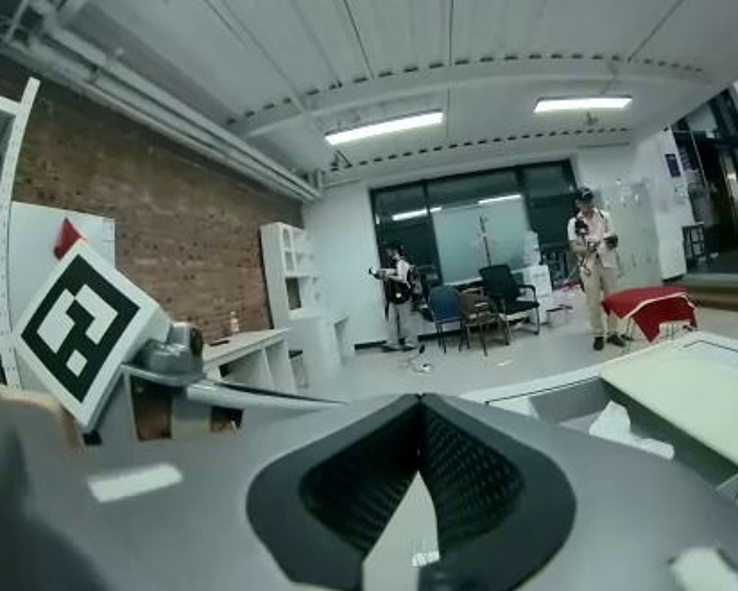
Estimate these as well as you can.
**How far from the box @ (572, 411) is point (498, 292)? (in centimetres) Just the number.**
304.7

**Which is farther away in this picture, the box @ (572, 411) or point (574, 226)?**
point (574, 226)

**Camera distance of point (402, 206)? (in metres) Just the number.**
4.075

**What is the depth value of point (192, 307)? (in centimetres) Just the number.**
214.4

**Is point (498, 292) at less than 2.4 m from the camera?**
Nope.

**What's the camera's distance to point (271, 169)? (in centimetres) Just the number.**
287.9

